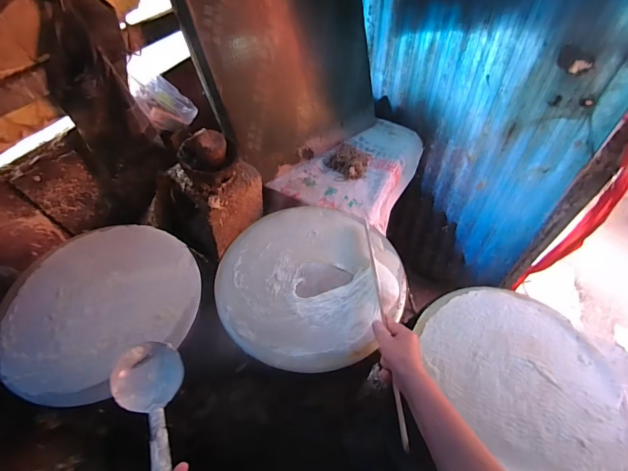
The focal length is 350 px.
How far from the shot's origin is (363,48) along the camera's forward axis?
1103mm

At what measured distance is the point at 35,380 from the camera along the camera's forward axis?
578 mm

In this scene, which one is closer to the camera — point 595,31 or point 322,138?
point 595,31

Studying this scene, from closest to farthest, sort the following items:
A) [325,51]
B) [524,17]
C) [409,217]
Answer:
1. [524,17]
2. [325,51]
3. [409,217]

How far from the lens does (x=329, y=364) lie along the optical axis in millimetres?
615

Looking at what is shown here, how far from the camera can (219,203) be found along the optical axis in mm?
909

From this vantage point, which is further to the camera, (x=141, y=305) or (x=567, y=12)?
(x=567, y=12)

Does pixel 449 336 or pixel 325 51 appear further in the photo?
pixel 325 51

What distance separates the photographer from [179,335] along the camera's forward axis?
641 mm

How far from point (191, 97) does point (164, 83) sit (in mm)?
92

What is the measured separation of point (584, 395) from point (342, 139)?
0.897 meters

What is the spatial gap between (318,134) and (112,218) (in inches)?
26.67

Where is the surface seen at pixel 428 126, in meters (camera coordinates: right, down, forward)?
(0.378, -0.360, 1.199)

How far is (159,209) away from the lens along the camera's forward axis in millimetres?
976

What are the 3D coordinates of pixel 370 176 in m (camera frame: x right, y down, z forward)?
(0.169, -0.176, 1.083)

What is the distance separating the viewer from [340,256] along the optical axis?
73.6cm

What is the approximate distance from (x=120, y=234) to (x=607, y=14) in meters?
1.115

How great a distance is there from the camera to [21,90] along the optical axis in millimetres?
717

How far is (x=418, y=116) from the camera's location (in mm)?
1198

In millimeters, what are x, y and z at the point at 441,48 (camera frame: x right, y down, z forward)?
(355, -522, 1021)

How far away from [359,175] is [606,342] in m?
1.599

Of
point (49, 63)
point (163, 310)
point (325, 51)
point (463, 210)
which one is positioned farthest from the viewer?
point (463, 210)

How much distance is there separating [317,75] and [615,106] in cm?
73.7
